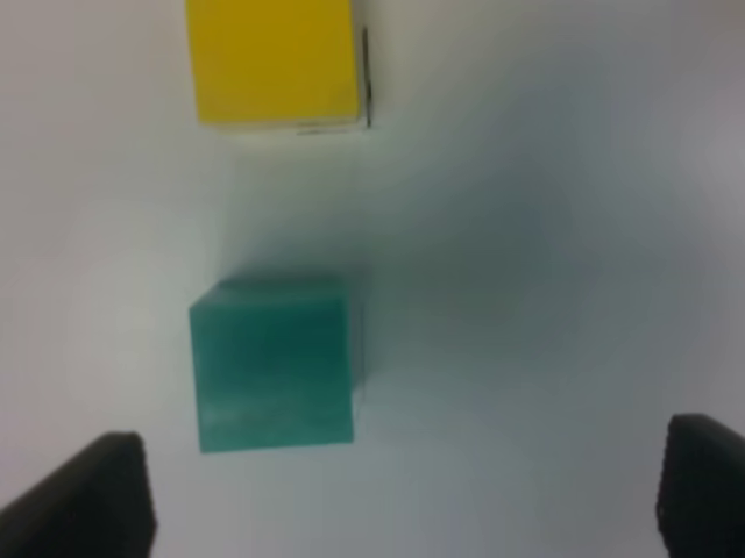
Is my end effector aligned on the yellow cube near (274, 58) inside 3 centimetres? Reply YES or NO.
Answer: NO.
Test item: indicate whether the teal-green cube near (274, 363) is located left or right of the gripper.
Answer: Left.
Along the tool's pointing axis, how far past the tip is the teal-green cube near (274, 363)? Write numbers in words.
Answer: Six centimetres.
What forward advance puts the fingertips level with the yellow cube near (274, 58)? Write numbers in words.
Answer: Nine centimetres.
